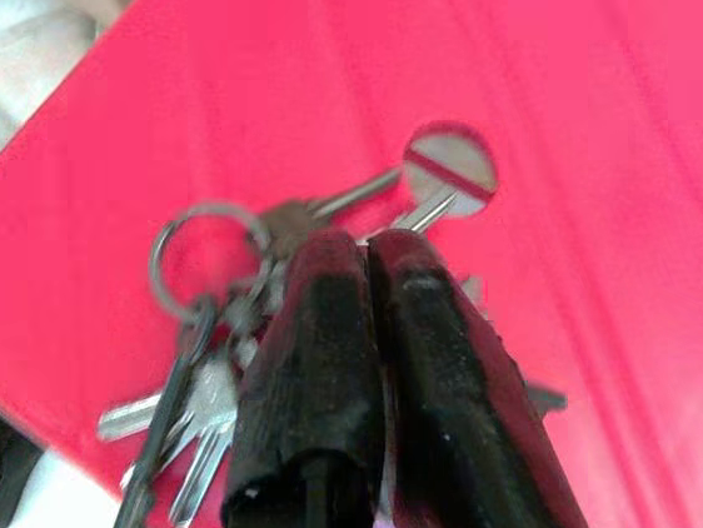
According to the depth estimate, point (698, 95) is 14.6 cm from the camera.
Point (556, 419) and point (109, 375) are 11.3 cm apart.
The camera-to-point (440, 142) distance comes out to 14.8 cm.
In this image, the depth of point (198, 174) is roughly 14.6 cm.
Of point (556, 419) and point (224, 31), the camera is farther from point (224, 31).
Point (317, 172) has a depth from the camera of 14.5 cm.
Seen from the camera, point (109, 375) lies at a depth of 12.6 cm.
